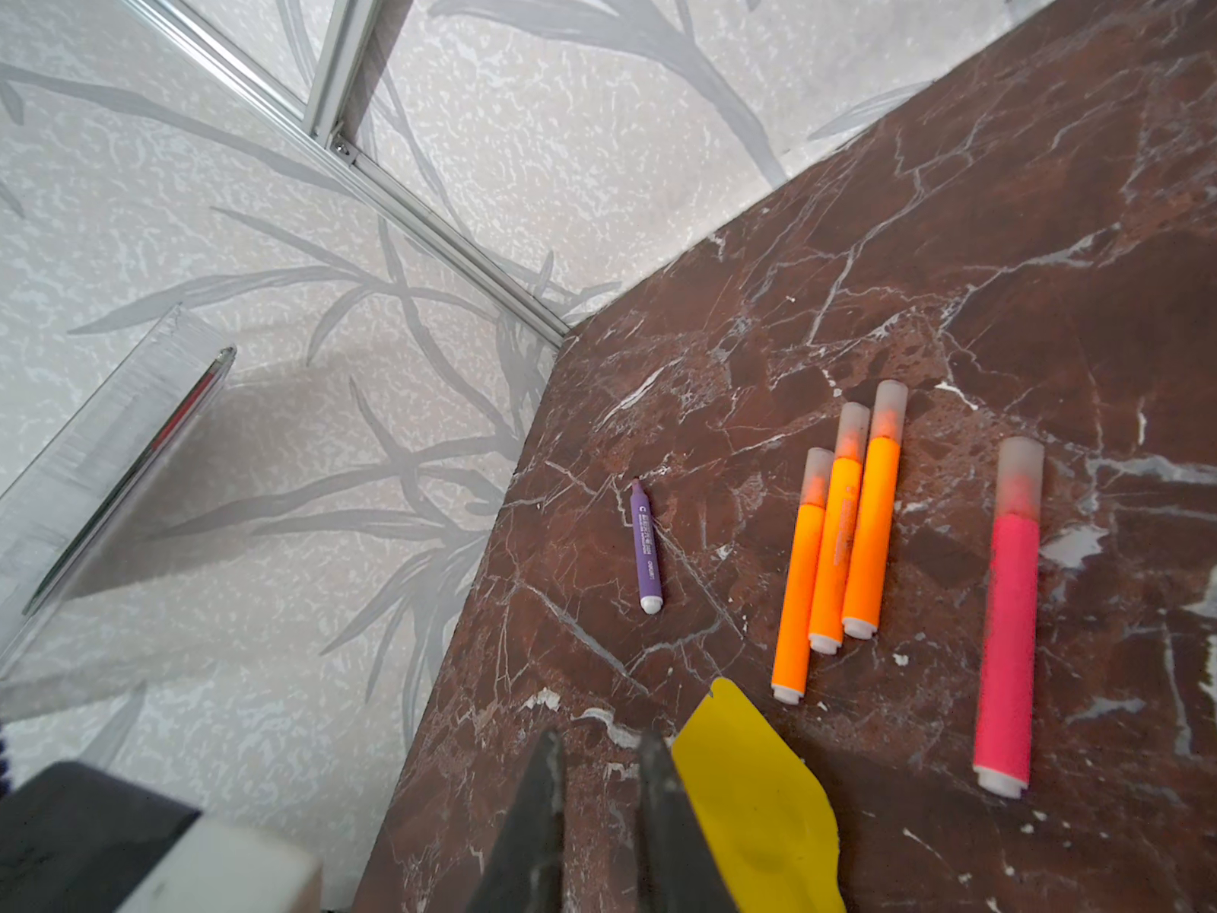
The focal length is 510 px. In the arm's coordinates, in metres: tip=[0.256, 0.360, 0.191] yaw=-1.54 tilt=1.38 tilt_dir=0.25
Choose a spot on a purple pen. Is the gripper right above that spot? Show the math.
Purple pen: at (646, 555)
Spot straight below the gripper: (985, 884)
Gap right in the image ~ -0.126 m
Gap up in the image ~ 0.197 m
Image right, in the arm's axes = (cos(yaw), sin(yaw)) = (cos(-1.54), sin(-1.54)) = (0.031, -1.000)
Image up, in the arm's axes = (-sin(yaw), cos(yaw)) = (1.000, 0.031)
Move = gap right * image right + gap up * image up = -0.126 * (0.031, -1.000) + 0.197 * (1.000, 0.031) = (0.193, 0.132) m
Goal = tip + move = (0.256, 0.360) + (0.193, 0.132) = (0.449, 0.492) m
Length of the move = sqrt(0.193**2 + 0.132**2) = 0.234 m
Lined up (within 0.02 m)? 0.234 >= 0.02, so no
